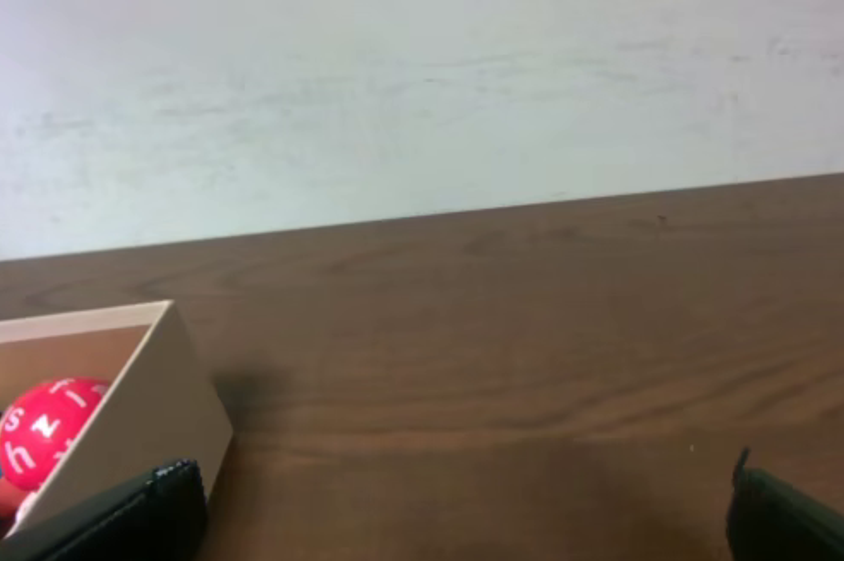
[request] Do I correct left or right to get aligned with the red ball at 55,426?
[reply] left
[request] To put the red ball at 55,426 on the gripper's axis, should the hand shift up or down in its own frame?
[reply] down
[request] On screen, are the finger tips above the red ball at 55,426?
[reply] no
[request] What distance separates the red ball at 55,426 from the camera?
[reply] 27.9 centimeters
